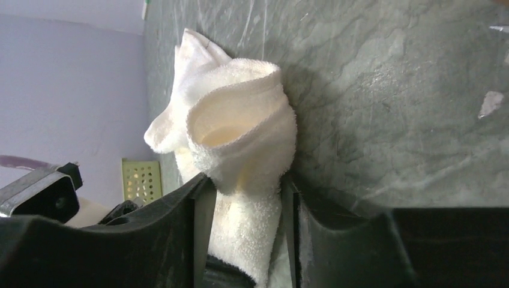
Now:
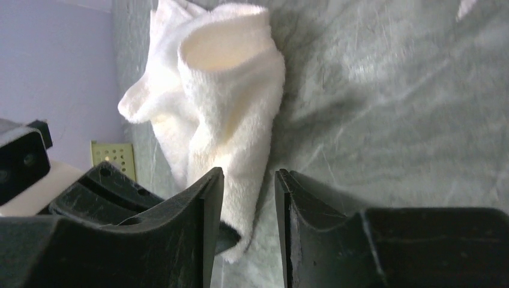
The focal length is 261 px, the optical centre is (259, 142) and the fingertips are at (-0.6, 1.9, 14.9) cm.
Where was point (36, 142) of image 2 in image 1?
[66, 186]
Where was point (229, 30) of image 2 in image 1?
[237, 94]
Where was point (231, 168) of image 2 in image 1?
[241, 222]
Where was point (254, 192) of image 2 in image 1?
[267, 244]
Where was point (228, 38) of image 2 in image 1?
[236, 101]
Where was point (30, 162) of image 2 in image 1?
[61, 204]
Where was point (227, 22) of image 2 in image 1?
[235, 87]
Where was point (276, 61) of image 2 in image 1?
[285, 123]
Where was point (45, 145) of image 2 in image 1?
[75, 187]
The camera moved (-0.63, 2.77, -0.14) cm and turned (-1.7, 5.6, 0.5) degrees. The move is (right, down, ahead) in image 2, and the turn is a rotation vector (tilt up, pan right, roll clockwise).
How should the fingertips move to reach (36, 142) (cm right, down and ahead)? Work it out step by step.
Match in image 1: (66, 186)
Lens distortion: small
Corrected for the turn = (66, 186) rotated by (1.7, -5.6, -0.5) degrees = (25, 183)
Shift in y = 183 - 142 = 41 px
Pixels from centre = 183 - 142 = 41 px
Depth = (focal length · move down - pixels from centre · move ahead) / shift = (261 · 2.77 - 41 · (-0.14)) / 41 = (722.97 - (-5.74)) / 41 = 728.71 / 41 = 17.8 cm
Right of the camera ≈ -15.4 cm
Down from the camera ≈ 0.0 cm
Offset = (right, down, depth) - fingertips = (-15.4, 0.0, 17.8) - (-0.6, 1.9, 14.9) = (-14.8, -1.9, 2.9) cm
Would closing now pinch that exact spot? no
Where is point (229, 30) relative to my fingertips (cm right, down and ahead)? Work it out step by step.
Match in image 1: (237, 94)
Lens distortion: small
Corrected for the turn = (237, 94) rotated by (1.7, -5.6, -0.5) degrees = (210, 86)
Shift in y = 86 - 30 = 56 px
Pixels from centre = 86 - 142 = -56 px
Depth = (focal length · move down - pixels from centre · move ahead) / shift = (261 · 2.77 - (-56) · (-0.14)) / 56 = (722.97 - 7.84) / 56 = 715.13 / 56 = 12.8 cm
Right of the camera = (x - centre x) · depth / focal length = (229 - 259) · 12.8 / 261 = -1.5 cm
Down from the camera = (y - centre y) · depth / focal length = (30 - 142) · 12.8 / 261 = -5.5 cm
Offset = (right, down, depth) - fingertips = (-1.5, -5.5, 12.8) - (-0.6, 1.9, 14.9) = (-0.9, -7.4, -2.1) cm
Would closing now pinch that exact spot? no
